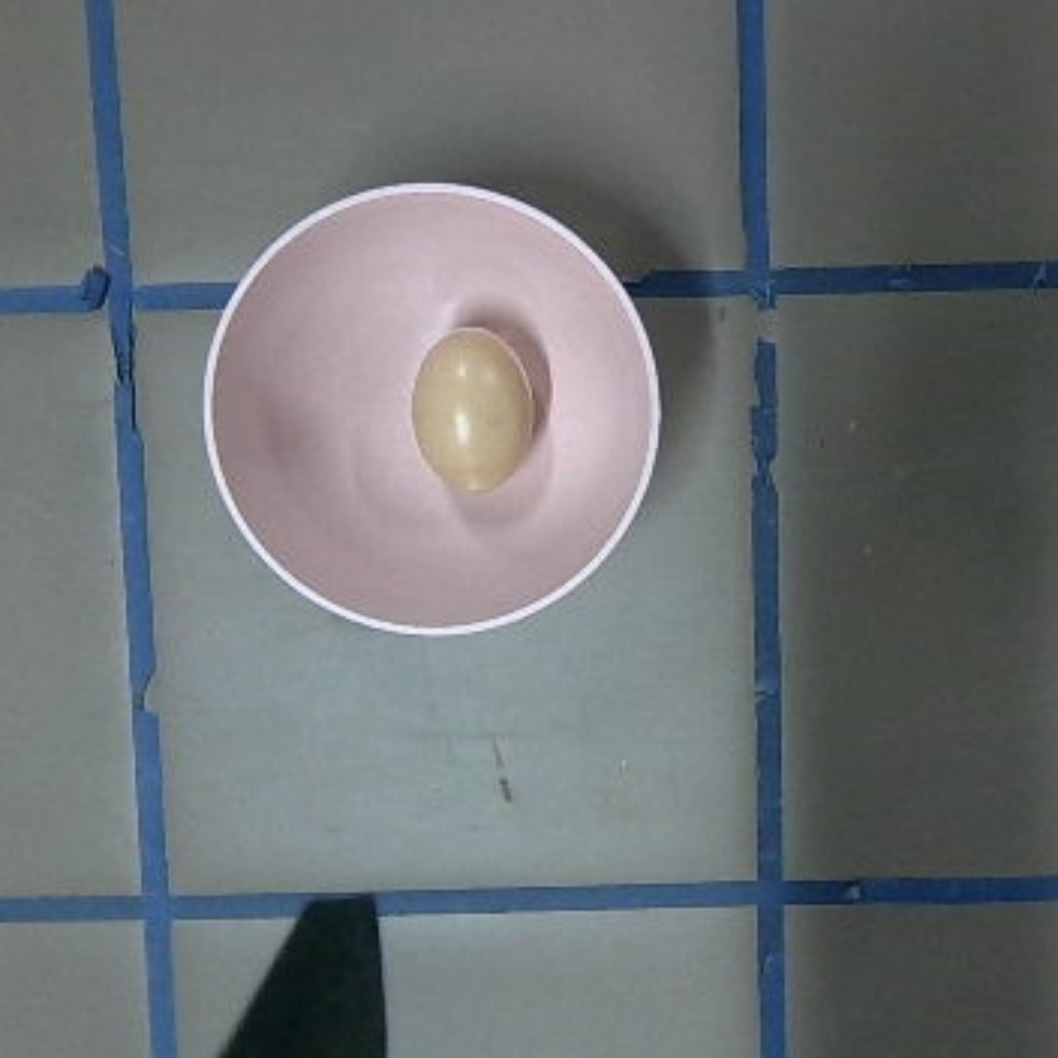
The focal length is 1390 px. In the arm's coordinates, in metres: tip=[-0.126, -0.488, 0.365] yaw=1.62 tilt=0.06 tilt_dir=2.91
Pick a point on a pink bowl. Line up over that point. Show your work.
Pink bowl: at (353, 296)
Spot straight below the gripper: (714, 530)
Offset right in the image ~ -0.129 m
Offset up in the image ~ 0.090 m
Image right, in the arm's axes = (cos(yaw), sin(yaw)) = (cos(1.62), sin(1.62)) = (-0.049, 0.999)
Image up, in the arm's axes = (-sin(yaw), cos(yaw)) = (-0.999, -0.049)
Move = offset right * image right + offset up * image up = -0.129 * (-0.049, 0.999) + 0.090 * (-0.999, -0.049) = (-0.084, -0.133) m
New position = tip + move = (-0.126, -0.488) + (-0.084, -0.133) = (-0.210, -0.621) m
Length of the move = sqrt((-0.084)**2 + (-0.133)**2) = 0.157 m
Lined up before the move (within 0.02 m)? 0.157 >= 0.02, so no
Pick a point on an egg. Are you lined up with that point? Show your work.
Egg: at (473, 407)
Spot straight below the gripper: (714, 530)
Offset right in the image ~ -0.084 m
Offset up in the image ~ 0.050 m
Image right, in the arm's axes = (cos(yaw), sin(yaw)) = (cos(1.62), sin(1.62)) = (-0.049, 0.999)
Image up, in the arm's axes = (-sin(yaw), cos(yaw)) = (-0.999, -0.049)
Move = offset right * image right + offset up * image up = -0.084 * (-0.049, 0.999) + 0.050 * (-0.999, -0.049) = (-0.046, -0.086) m
New position = tip + move = (-0.126, -0.488) + (-0.046, -0.086) = (-0.172, -0.574) m
Length of the move = sqrt((-0.046)**2 + (-0.086)**2) = 0.098 m
Lined up (within 0.02 m)? 0.098 >= 0.02, so no
